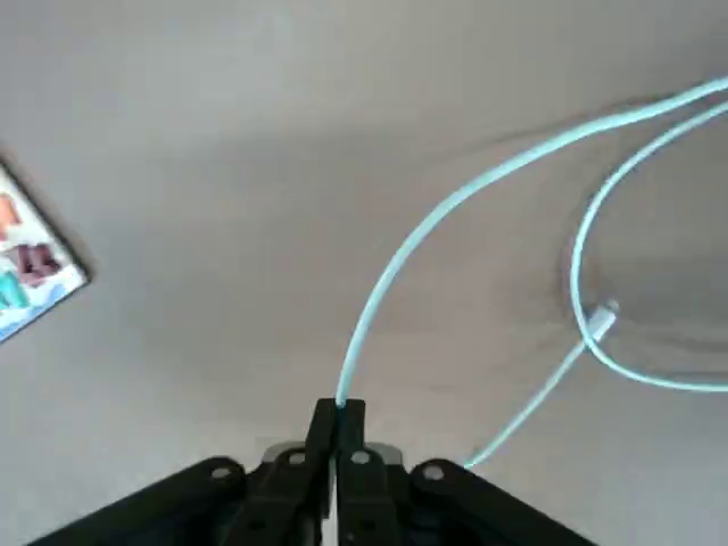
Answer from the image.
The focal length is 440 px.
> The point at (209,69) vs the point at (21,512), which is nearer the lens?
The point at (209,69).
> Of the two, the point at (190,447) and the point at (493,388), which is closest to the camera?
The point at (493,388).
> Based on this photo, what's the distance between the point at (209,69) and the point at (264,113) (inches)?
1.6in.
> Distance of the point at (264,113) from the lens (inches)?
10.4in.
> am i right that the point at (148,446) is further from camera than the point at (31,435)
No.
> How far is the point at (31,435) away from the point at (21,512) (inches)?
9.2in.
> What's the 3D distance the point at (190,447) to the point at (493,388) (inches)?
12.5in.
